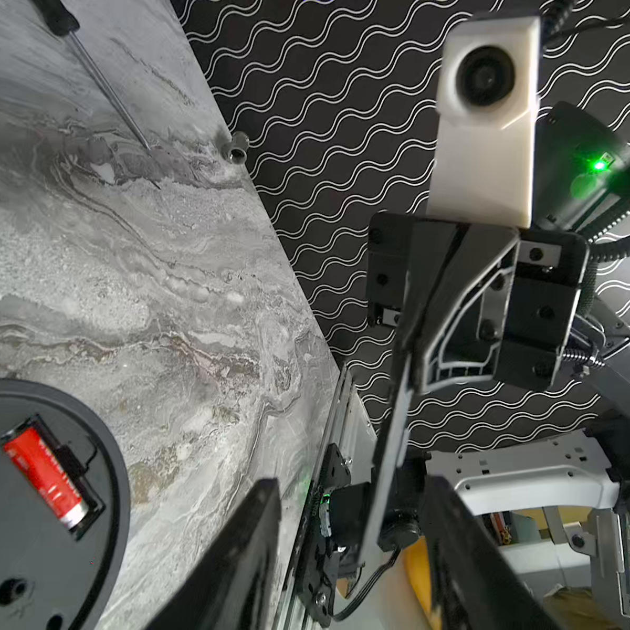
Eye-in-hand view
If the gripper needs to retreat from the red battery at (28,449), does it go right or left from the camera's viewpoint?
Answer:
Right.
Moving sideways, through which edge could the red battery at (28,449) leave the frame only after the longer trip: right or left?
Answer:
Right.
